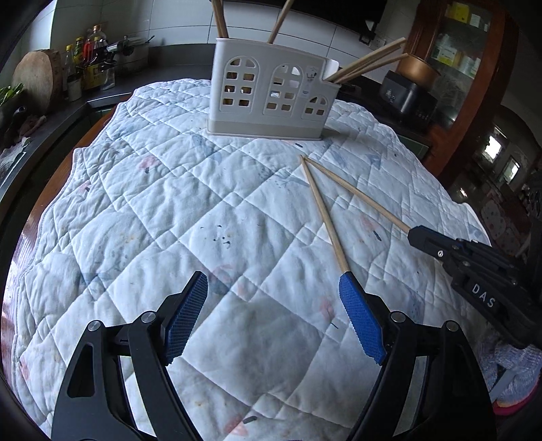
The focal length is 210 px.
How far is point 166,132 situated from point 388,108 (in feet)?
3.45

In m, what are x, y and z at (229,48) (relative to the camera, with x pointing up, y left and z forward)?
(0.205, 0.053, 0.185)

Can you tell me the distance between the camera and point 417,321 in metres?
0.15

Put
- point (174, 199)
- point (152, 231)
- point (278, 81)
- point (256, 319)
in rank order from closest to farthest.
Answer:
point (256, 319)
point (152, 231)
point (174, 199)
point (278, 81)

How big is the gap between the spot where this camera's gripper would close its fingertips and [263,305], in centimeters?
3.1

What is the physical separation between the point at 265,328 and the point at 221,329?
0.03 m

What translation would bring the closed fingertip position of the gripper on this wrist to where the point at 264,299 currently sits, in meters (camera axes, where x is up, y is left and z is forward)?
(-0.024, 0.007, 0.015)

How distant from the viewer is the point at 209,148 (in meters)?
0.25

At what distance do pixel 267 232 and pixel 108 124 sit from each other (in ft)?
1.21

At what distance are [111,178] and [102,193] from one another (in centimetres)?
2.5

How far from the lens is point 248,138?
28.9 centimetres

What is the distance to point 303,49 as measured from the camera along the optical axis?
0.85m

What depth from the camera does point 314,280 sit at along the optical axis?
0.16 meters

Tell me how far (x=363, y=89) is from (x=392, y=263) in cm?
129.8

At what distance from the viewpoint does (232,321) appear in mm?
129

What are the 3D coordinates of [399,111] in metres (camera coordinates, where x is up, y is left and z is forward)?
(0.532, -0.622, 0.793)

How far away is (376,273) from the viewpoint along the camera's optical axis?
0.18 meters

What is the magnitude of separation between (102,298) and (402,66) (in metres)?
1.31

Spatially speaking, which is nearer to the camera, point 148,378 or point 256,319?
point 148,378

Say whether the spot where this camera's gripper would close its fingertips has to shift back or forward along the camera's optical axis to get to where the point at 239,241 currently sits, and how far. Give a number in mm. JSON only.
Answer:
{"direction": "forward", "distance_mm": 43}

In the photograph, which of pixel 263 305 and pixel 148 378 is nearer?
pixel 148 378

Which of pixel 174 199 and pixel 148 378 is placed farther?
pixel 174 199

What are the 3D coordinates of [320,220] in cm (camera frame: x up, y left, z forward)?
(-0.1, -4.8, 20.8)

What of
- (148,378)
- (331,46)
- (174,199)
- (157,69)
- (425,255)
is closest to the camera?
(148,378)

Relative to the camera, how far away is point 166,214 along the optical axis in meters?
0.17

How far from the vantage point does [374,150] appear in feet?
1.24

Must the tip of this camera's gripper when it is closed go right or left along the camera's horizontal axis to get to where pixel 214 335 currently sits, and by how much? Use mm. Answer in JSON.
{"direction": "left", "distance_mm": 39}
